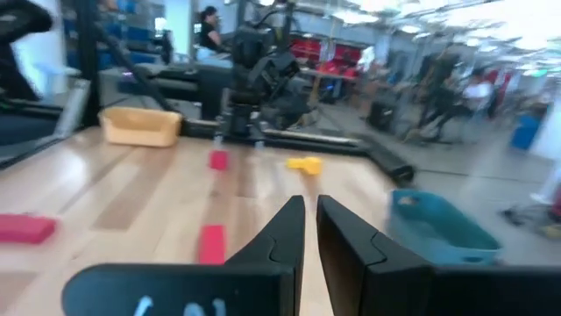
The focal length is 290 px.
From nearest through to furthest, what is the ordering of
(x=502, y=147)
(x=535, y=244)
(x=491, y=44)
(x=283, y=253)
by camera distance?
(x=283, y=253) < (x=535, y=244) < (x=491, y=44) < (x=502, y=147)

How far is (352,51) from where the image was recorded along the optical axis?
490.4 cm

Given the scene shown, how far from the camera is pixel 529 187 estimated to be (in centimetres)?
388.5

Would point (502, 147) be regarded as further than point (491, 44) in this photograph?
Yes

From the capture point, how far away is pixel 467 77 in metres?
4.794

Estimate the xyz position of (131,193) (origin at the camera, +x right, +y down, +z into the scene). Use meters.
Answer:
(-0.240, 0.052, 0.441)

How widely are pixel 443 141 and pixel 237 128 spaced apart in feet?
17.751

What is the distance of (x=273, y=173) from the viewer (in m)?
0.615

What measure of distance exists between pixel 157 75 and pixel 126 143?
24.35 inches

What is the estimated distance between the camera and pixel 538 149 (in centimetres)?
474.0

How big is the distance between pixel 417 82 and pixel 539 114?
2029mm

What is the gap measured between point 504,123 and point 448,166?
180.6cm

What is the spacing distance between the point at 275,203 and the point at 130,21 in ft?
15.400

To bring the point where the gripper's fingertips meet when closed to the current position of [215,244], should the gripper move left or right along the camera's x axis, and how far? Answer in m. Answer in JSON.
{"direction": "left", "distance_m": 0.094}

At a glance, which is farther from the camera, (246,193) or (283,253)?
(246,193)

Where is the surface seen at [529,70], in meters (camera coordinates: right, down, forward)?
(4.034, -1.475, 4.605)

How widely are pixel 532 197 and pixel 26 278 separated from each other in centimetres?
480.2

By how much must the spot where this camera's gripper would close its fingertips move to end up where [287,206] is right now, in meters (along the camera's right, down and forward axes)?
(-0.009, -0.003, -0.015)

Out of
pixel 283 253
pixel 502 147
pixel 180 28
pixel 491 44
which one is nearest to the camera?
pixel 283 253

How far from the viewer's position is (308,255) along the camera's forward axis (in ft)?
1.228

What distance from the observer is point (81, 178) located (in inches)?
18.02

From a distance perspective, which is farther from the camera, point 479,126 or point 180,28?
point 479,126

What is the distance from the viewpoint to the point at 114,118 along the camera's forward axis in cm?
65.3

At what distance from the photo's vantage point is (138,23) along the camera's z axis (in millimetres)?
4052

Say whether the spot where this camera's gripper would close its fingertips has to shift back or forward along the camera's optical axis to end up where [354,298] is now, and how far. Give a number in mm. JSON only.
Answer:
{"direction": "back", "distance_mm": 41}

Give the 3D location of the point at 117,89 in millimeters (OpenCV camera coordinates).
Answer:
(-434, -186, 733)

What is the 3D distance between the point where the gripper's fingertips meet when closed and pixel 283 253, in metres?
0.048
